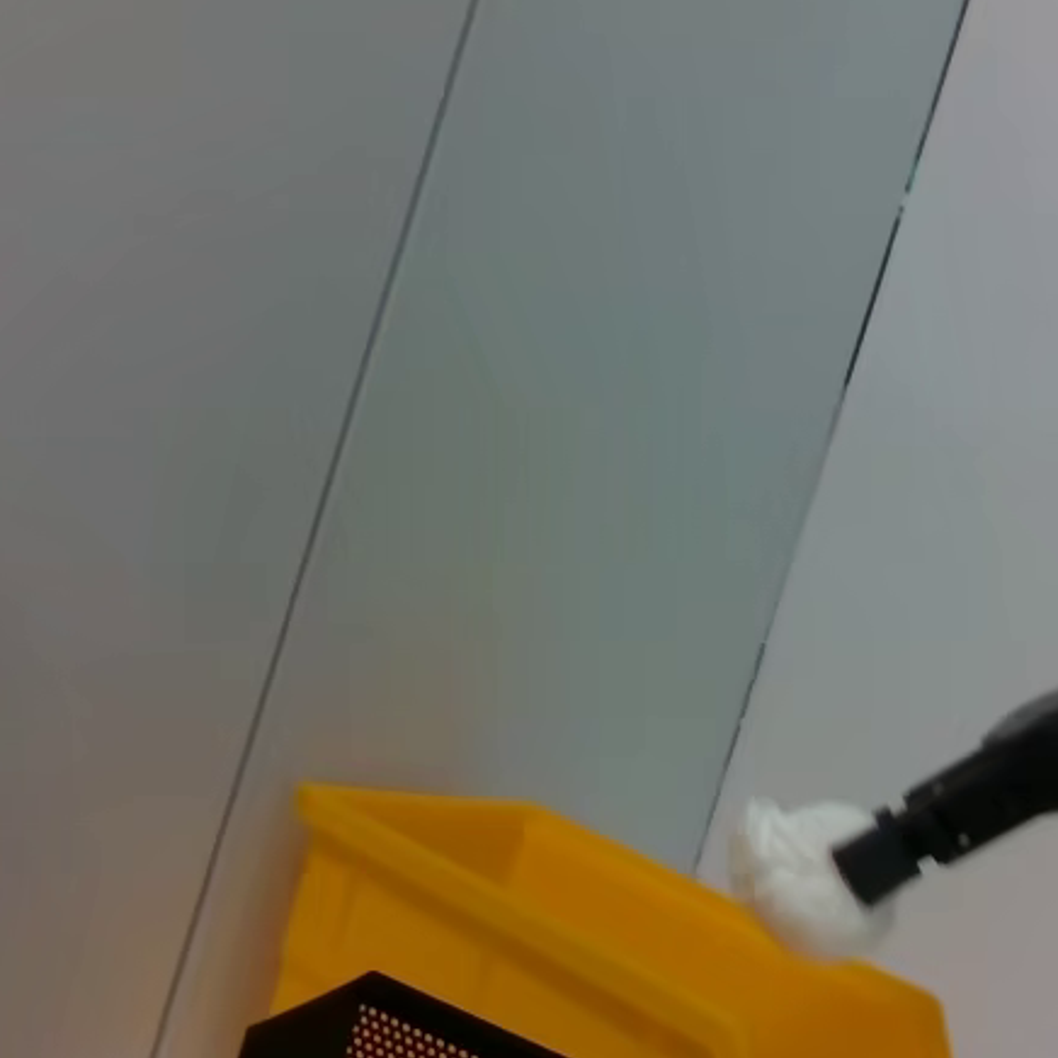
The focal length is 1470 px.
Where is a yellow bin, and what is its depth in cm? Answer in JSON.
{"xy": [484, 901], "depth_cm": 46.6}
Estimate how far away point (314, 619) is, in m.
0.520
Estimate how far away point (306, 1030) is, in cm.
35.4
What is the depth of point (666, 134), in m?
0.613
